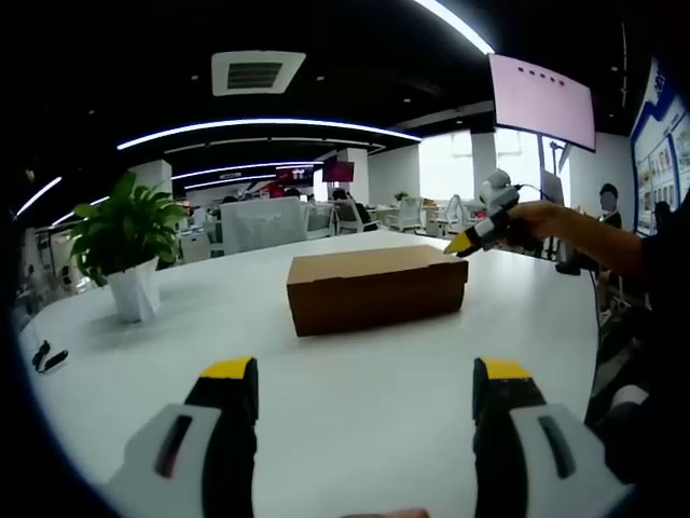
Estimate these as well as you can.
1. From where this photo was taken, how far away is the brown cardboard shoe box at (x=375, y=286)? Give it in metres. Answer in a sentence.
From the lens, the brown cardboard shoe box at (x=375, y=286) is about 0.348 m away.
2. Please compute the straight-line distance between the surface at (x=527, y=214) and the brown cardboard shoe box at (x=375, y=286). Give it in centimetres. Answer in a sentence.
Taking depth into account, the surface at (x=527, y=214) and the brown cardboard shoe box at (x=375, y=286) are 31.2 cm apart.
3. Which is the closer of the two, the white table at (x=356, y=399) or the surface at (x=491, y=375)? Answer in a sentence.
In the depth comparison of the white table at (x=356, y=399) and the surface at (x=491, y=375), the closer one is the surface at (x=491, y=375).
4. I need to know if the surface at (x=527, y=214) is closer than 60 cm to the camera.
yes
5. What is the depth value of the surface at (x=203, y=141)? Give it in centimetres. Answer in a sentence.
Along the camera's viewing axis, the surface at (x=203, y=141) is 369.5 cm out.
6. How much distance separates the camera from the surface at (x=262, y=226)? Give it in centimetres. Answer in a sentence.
The surface at (x=262, y=226) has a depth from the camera of 114.0 cm.
